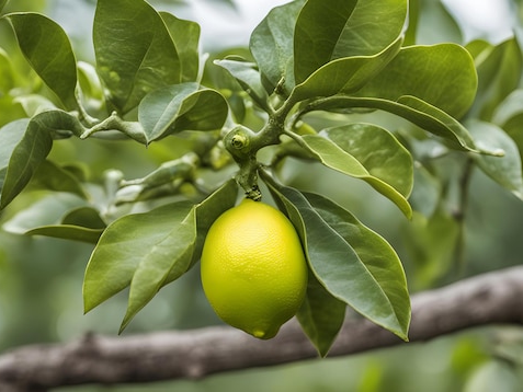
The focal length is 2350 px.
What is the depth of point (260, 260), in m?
1.133
